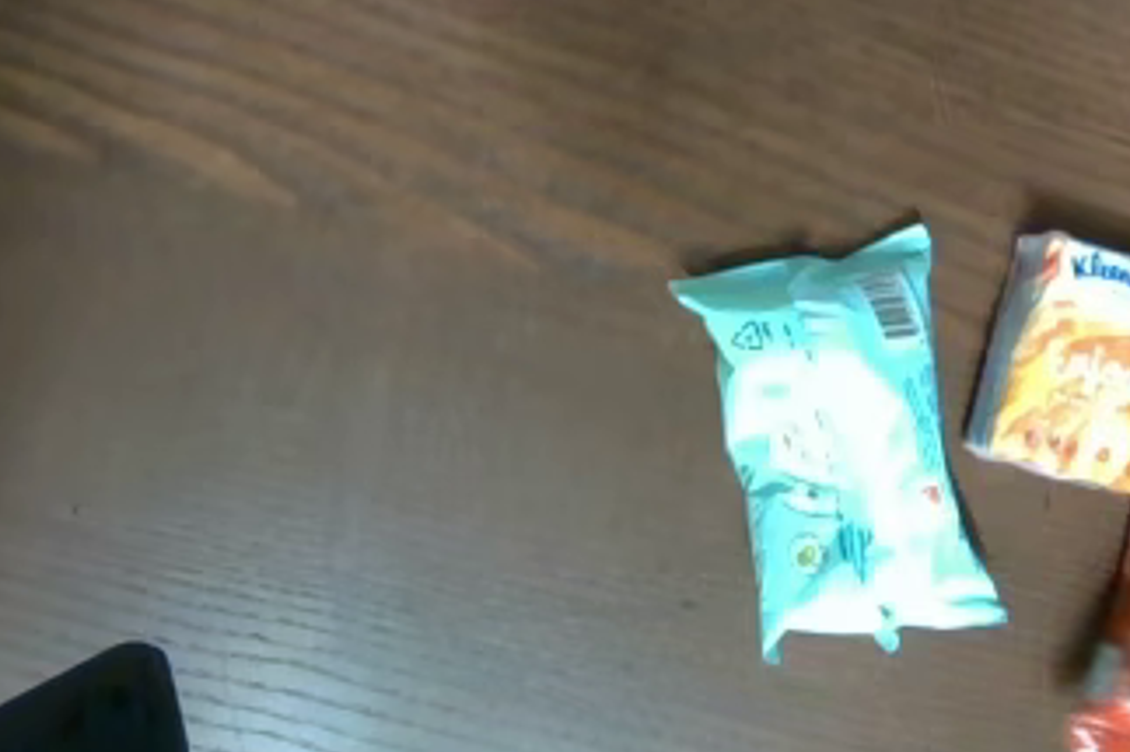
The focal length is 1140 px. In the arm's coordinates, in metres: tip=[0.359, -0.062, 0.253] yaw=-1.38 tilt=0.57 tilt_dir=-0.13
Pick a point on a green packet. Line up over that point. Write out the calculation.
Green packet: pixel (820, 323)
Going straight down, the gripper lands at: (543, 487)
Error right in the picture ≈ 0.079 m
Error up in the picture ≈ 0.050 m
Picture right, in the arm's axes = (cos(yaw), sin(yaw)) = (cos(-1.38), sin(-1.38)) = (0.190, -0.982)
Picture up, in the arm's axes = (-sin(yaw), cos(yaw)) = (0.982, 0.190)
Move = error right * picture right + error up * picture up = 0.079 * (0.190, -0.982) + 0.050 * (0.982, 0.190) = (0.064, -0.068) m
New position = tip + move = (0.359, -0.062) + (0.064, -0.068) = (0.423, -0.130) m
Distance to move = sqrt(0.064^2 + (-0.068)^2) = 0.093 m
Already lined up (within 0.02 m)? 0.093 >= 0.02, so no
